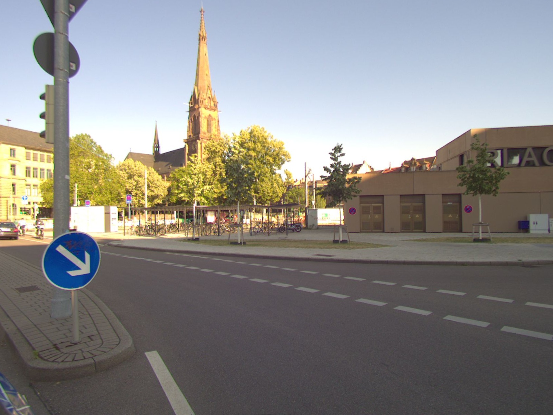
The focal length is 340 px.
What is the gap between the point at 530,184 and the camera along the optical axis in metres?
25.1

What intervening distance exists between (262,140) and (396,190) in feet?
158

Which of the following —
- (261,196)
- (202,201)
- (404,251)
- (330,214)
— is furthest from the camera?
(261,196)

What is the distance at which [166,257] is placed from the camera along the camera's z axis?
1326cm

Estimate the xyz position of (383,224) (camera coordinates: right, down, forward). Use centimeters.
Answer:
(831, 132, 2709)

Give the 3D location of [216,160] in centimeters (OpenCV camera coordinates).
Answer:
(-1329, -1020, 7618)

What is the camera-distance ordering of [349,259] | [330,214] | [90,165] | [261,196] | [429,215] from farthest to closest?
[90,165] > [261,196] > [330,214] > [429,215] > [349,259]

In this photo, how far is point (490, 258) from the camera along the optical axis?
37.6 ft

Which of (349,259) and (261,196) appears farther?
(261,196)

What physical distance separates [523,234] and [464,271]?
750 inches

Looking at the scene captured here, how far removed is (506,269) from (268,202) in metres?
67.1

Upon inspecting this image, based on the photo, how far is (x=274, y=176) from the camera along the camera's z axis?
3002 inches

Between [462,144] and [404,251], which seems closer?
[404,251]

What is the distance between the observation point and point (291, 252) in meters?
14.5

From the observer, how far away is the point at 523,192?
25.3 m

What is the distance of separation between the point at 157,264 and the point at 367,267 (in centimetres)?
653

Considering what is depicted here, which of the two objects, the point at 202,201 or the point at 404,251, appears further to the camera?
the point at 202,201

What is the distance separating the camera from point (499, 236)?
23318 mm

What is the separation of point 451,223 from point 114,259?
23.5 meters

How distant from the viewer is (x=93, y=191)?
7562 cm

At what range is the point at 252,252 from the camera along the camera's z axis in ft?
47.7

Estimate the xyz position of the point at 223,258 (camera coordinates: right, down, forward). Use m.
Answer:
(-1.97, 1.84, 12.81)

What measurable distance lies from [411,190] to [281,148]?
47.1 meters
